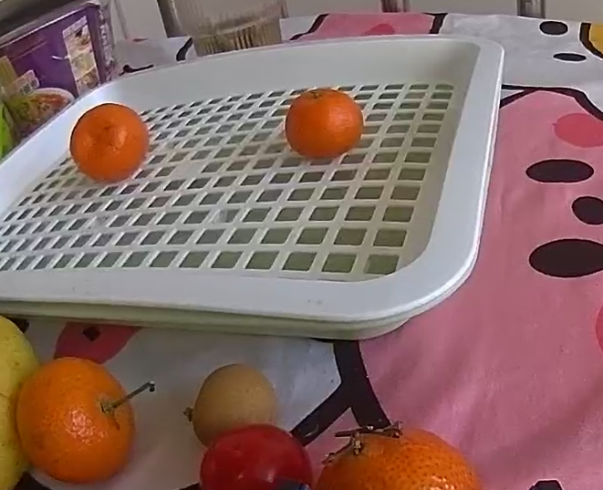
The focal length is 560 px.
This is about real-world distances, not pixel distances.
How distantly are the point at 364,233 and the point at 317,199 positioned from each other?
3.6 centimetres

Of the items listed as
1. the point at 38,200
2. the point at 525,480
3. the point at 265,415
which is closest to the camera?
the point at 525,480

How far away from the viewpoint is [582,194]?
0.745 ft

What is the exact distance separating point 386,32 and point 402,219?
0.329m

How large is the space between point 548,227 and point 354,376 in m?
0.105

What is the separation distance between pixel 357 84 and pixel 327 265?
0.610 ft

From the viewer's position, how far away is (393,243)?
207 millimetres

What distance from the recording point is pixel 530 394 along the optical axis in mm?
151

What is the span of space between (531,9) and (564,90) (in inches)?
10.13

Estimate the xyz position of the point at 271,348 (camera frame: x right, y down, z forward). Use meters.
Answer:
(-0.011, 0.035, 0.192)

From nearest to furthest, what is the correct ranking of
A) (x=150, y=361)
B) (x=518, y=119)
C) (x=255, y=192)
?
(x=150, y=361)
(x=255, y=192)
(x=518, y=119)

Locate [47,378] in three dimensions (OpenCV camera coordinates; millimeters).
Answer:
(-78, 36, 153)

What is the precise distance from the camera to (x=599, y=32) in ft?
1.348

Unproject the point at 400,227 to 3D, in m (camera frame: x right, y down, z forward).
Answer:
(0.038, -0.007, 0.214)

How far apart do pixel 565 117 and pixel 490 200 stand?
0.100 m

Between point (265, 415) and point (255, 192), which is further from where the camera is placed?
point (255, 192)

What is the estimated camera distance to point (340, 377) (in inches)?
6.87

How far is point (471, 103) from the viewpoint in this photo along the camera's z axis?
9.36 inches

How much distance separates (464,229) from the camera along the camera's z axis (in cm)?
16.4

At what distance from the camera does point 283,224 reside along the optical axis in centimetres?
23.4

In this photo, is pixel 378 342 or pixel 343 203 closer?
pixel 378 342

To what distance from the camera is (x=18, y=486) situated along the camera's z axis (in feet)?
0.555

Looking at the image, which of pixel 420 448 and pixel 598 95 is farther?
pixel 598 95
